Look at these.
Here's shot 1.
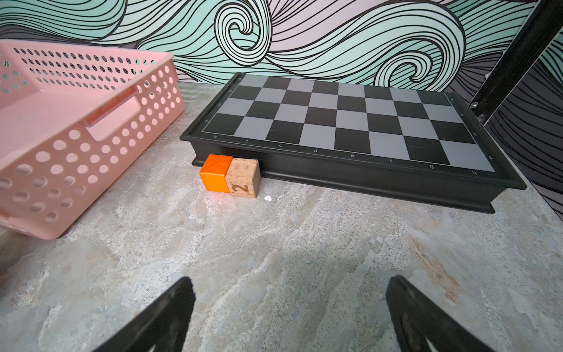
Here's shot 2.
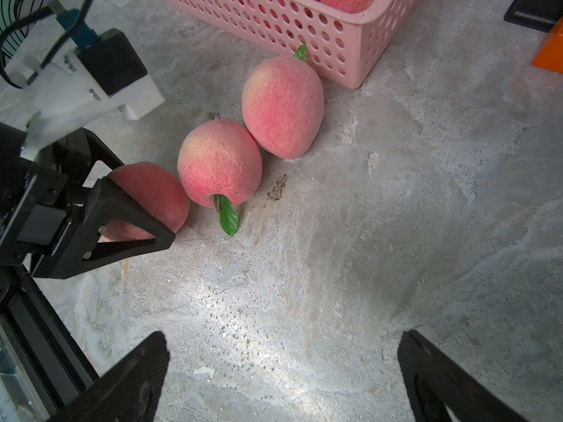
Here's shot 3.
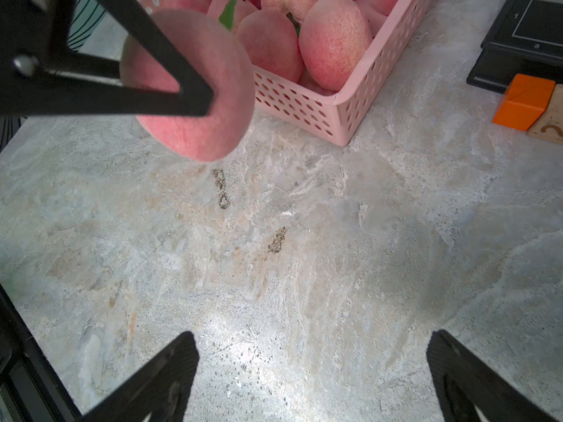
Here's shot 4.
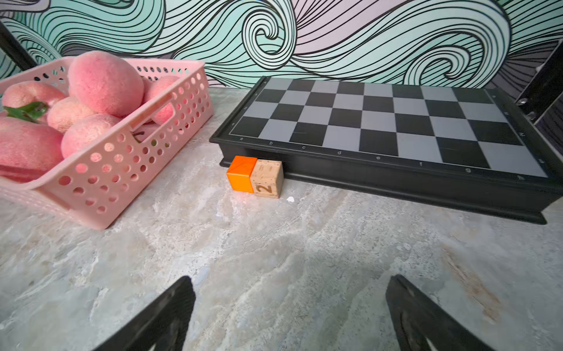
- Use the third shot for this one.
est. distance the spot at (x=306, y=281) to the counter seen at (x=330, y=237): 1.8 in.
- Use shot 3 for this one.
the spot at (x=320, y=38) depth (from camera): 8.8 in.
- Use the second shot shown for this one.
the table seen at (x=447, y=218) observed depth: 7.7 in.
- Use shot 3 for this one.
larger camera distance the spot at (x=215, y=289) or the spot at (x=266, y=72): The spot at (x=215, y=289).
